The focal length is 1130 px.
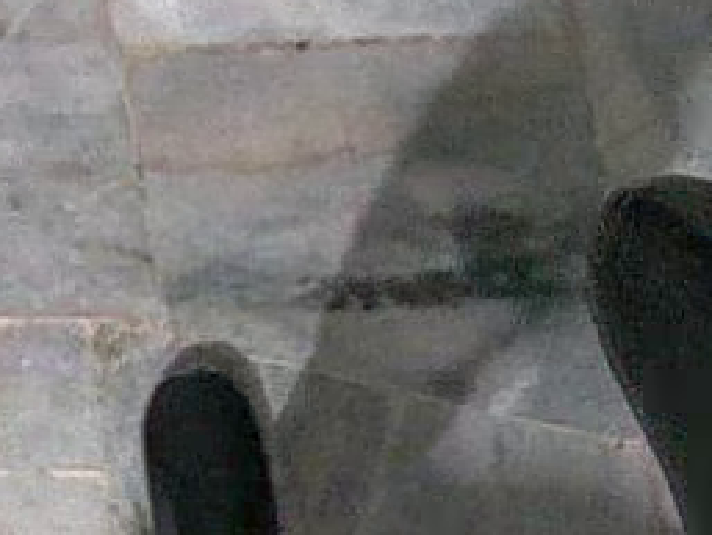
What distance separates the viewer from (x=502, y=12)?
657 mm

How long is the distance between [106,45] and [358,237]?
0.597 ft

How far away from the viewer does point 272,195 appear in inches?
25.22

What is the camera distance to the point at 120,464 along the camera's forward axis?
0.63 meters

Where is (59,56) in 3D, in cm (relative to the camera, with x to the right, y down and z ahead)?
(-17.1, -12.1, 62.4)

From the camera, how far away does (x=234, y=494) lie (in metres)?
0.59

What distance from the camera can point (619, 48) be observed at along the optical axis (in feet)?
2.19

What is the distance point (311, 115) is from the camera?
643 mm

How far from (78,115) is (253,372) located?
17.8cm

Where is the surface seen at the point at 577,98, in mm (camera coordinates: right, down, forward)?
(124, -97, 663)

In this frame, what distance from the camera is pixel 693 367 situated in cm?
9.2

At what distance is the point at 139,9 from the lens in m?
0.63

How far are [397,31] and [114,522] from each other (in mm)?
322

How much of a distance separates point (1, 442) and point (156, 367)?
9.8cm

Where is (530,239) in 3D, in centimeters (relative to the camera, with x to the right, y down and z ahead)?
(9.6, -1.7, 65.9)

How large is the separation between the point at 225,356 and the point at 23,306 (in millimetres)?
119

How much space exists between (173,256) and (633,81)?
0.925 ft

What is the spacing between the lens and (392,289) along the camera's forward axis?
2.132 ft
